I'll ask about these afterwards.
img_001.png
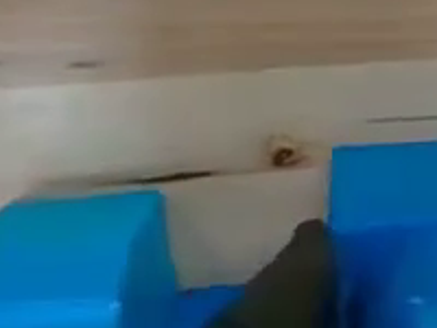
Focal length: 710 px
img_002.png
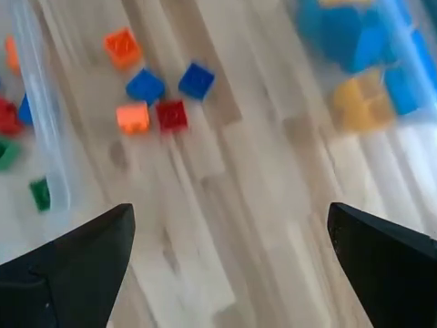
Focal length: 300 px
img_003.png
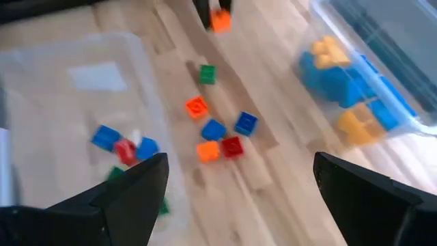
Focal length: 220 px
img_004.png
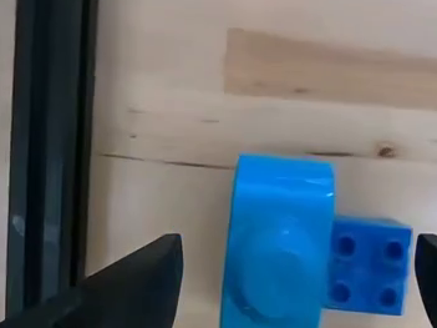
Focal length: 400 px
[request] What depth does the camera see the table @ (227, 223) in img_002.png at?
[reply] Maybe 34.3 cm.
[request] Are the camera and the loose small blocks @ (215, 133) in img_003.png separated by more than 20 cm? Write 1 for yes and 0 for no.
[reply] 1
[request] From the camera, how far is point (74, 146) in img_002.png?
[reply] Its depth is about 31.7 cm.
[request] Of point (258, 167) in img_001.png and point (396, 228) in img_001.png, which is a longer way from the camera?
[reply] The farther one is point (258, 167) in img_001.png.
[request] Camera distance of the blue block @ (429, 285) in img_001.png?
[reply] Somewhere near 8.3 cm.
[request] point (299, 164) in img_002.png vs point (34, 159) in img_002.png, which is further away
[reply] Point (299, 164) in img_002.png is the more distant one.
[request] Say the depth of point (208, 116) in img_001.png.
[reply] It's 13.8 cm away.
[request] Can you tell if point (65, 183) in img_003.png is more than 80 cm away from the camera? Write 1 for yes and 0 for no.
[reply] 0
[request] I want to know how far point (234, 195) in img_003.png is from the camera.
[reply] Approximately 35.5 cm.
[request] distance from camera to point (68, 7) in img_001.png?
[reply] Depth: 13.5 cm.
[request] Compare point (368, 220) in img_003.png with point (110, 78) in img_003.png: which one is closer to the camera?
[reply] Point (368, 220) in img_003.png is nearer.
